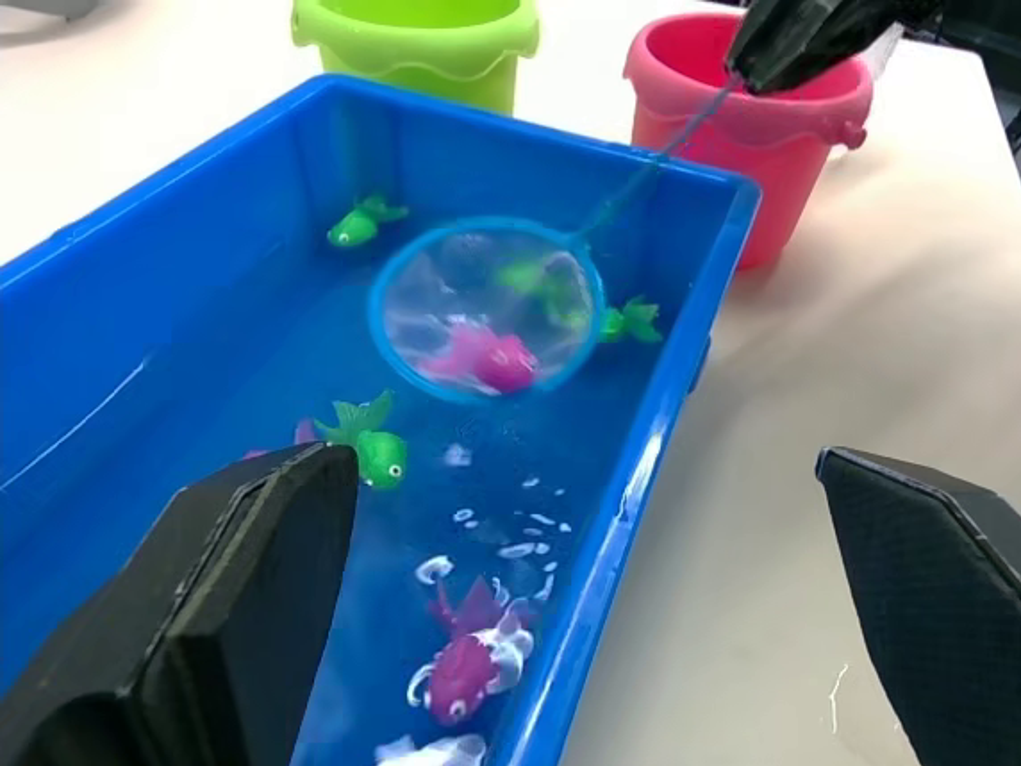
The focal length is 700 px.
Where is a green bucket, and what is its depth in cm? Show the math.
Position in the image: (450, 49)
Edge pixels: (322, 57), (516, 57)
Size in pixels = 516 − 322 = 194 px
Physical size ≈ 8.4 cm
Depth = focal length × physical size / size in pixels = 700 × 8.4 / 194 = 30.3 cm
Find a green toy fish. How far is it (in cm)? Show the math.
Position in the image: (359, 227)
Edge pixels: (330, 243), (388, 205)
Size in pixels = √((388 − 330)² + (243 − 205)²) = 69 px
Physical size ≈ 3.0 cm
Depth = focal length × physical size / size in pixels = 700 × 3.0 / 69 = 30.4 cm
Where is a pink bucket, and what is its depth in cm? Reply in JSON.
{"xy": [775, 141], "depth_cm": 27.2}
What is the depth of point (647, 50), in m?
0.30
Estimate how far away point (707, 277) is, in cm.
20.5
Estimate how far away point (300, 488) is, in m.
0.07
